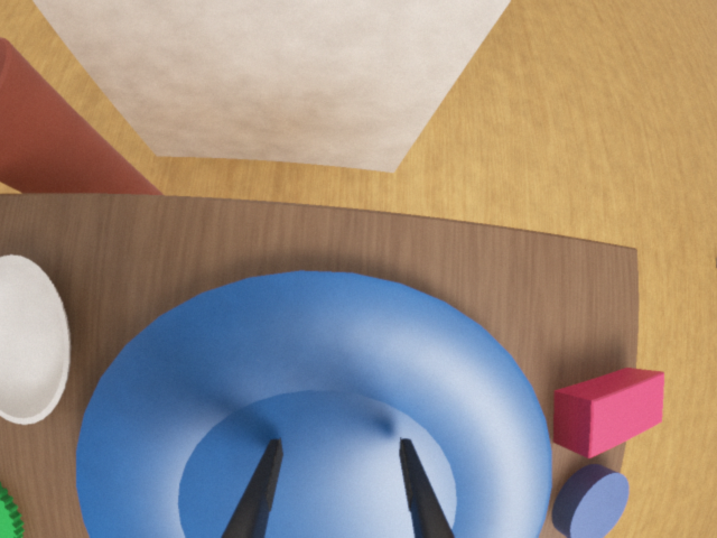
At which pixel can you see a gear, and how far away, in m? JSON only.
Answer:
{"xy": [1, 499], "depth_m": 0.114}

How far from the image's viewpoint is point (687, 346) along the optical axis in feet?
3.805

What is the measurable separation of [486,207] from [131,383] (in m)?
1.067

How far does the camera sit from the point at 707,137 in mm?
1383

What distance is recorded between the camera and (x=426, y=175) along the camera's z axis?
1039 mm

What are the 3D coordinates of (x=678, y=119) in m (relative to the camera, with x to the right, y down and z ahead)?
(1.699, -0.787, 1.333)

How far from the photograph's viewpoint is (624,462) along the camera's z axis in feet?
3.434

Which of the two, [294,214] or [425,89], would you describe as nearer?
[294,214]

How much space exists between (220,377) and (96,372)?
6.9 centimetres

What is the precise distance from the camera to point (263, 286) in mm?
147

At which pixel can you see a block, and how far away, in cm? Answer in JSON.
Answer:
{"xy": [607, 410], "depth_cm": 14.7}

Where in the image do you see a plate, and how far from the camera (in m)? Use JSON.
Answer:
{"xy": [325, 409], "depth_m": 0.156}

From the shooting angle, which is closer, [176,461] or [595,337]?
[176,461]

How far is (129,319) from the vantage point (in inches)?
5.93

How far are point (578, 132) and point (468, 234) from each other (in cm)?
134.9

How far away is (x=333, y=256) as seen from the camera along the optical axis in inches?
6.66

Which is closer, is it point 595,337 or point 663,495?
point 595,337

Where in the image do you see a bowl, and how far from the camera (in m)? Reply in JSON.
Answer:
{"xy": [17, 340], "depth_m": 0.134}

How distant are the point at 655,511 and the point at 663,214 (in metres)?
1.358

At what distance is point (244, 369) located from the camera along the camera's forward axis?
14.8 centimetres

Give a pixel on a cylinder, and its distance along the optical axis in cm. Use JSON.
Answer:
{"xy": [590, 502], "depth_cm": 15.4}

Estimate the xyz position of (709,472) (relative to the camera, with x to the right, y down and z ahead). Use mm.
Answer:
(1917, 1097, 1140)
